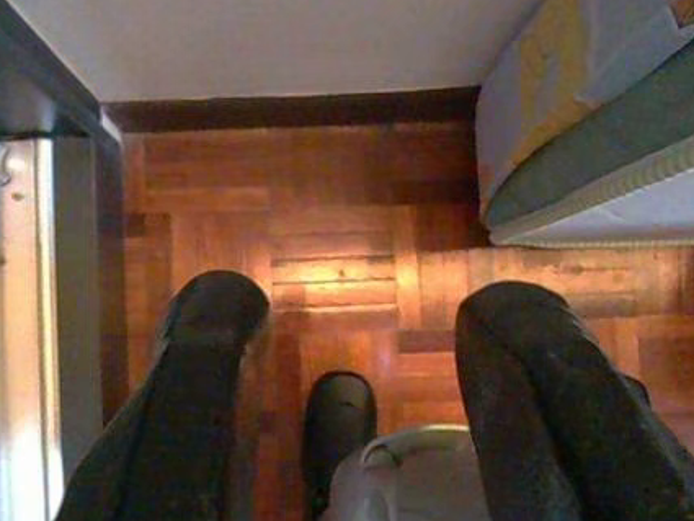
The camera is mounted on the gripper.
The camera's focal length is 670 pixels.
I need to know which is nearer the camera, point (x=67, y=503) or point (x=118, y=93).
Point (x=67, y=503)

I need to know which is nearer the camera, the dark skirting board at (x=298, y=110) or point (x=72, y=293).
Point (x=72, y=293)

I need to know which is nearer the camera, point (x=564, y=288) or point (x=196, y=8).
Point (x=196, y=8)

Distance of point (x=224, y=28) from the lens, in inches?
Around 17.8 inches

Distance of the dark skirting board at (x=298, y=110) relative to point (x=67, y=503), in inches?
Around 24.3 inches

